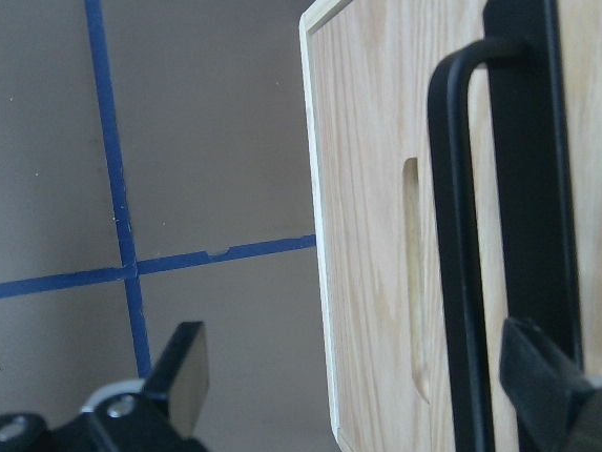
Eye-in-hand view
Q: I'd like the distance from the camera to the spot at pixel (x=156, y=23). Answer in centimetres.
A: 33.1 centimetres, roughly.
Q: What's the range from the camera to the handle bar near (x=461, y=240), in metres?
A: Depth: 0.142 metres.
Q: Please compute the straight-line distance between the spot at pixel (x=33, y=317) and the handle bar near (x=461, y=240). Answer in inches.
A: Close to 11.8 inches.
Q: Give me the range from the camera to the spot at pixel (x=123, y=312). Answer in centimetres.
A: It's 34.8 centimetres away.
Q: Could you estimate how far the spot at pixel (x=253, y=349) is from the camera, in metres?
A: I'd say 0.378 metres.
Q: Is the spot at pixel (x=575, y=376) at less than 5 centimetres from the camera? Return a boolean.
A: false
